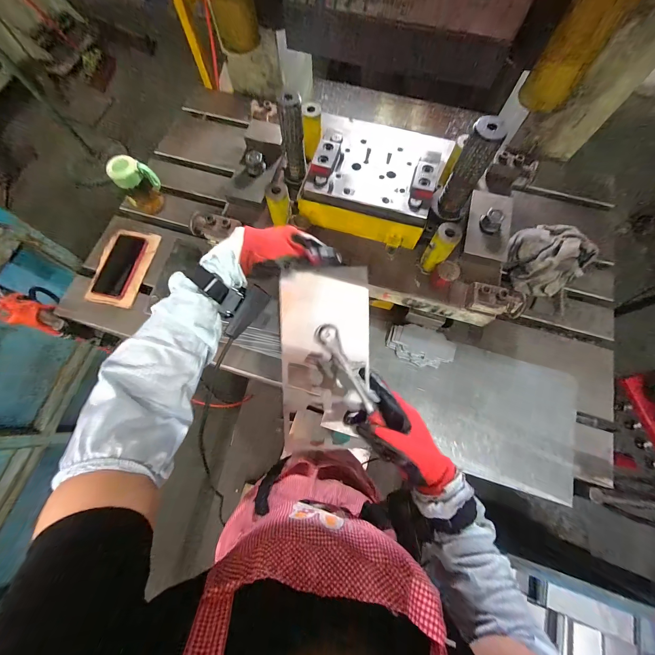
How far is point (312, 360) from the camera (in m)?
0.387
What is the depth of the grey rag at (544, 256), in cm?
65.5
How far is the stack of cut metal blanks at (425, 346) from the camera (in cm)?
61.1
